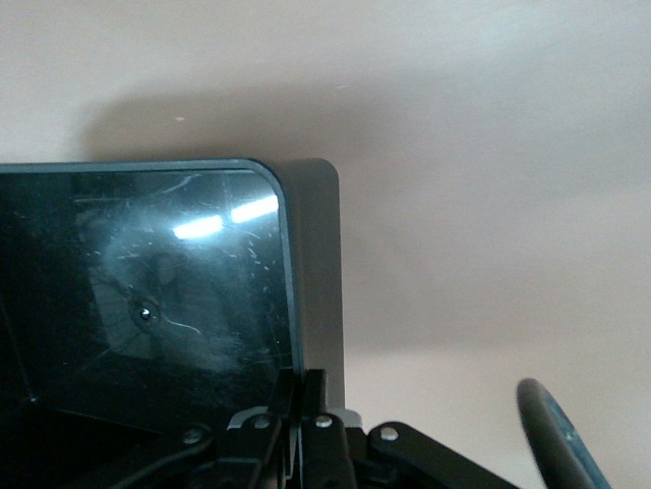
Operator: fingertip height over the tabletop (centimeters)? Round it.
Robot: I'd estimate 21 cm.
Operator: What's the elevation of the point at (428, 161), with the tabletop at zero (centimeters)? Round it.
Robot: Its height is 0 cm.
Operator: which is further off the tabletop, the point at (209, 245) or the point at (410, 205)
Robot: The point at (209, 245) is higher.
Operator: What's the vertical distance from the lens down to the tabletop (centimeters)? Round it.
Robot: It's 33 cm up.
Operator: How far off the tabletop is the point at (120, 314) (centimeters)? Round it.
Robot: Its height is 9 cm.
